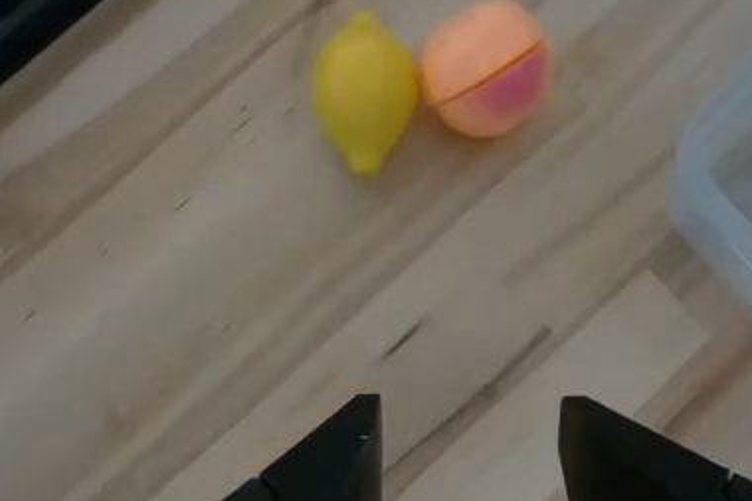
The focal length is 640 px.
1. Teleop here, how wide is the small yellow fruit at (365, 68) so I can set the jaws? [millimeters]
45 mm or so.
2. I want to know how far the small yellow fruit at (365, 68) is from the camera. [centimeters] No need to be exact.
Roughly 24 cm from the viewpoint.
